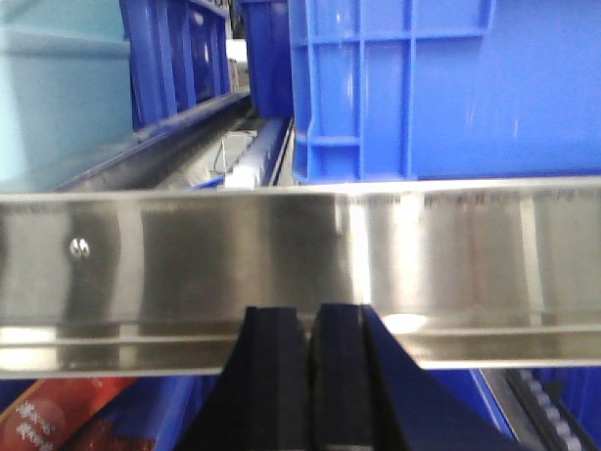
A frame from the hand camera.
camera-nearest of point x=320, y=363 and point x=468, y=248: Point x=320, y=363
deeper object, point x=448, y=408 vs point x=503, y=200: Point x=503, y=200
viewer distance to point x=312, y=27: 255 millimeters
